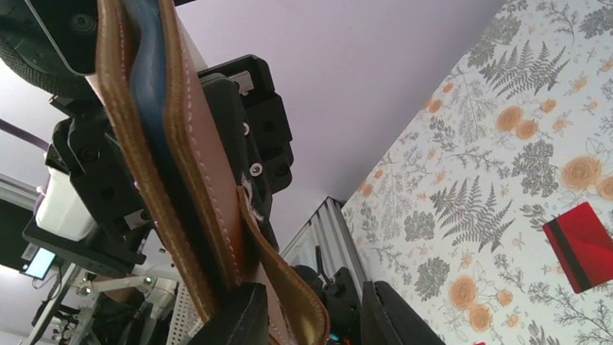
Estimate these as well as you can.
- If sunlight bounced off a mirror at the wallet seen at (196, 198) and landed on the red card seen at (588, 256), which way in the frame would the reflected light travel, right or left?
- Right
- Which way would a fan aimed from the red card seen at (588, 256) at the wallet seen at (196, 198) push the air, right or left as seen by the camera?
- Left
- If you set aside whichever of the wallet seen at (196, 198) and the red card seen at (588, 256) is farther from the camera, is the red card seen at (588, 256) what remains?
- No
